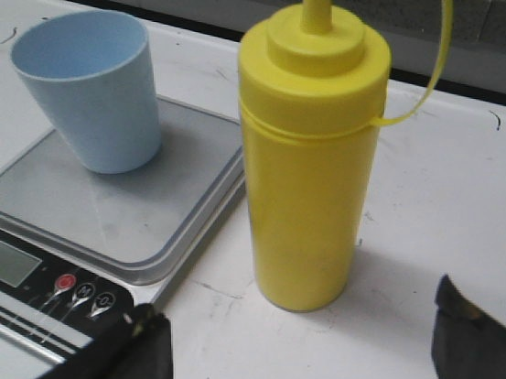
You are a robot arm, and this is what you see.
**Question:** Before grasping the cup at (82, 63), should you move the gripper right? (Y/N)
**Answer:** N

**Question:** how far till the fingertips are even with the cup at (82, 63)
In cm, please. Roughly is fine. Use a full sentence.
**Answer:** The fingertips would come level with the cup at (82, 63) after a forward move of 20 centimetres.

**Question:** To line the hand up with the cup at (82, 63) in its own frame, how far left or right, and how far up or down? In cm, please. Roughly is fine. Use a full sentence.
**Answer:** In the tool frame, pointing the fingers straight at the cup at (82, 63) calls for a shift of 14 centimetres to the left and 6 centimetres up.

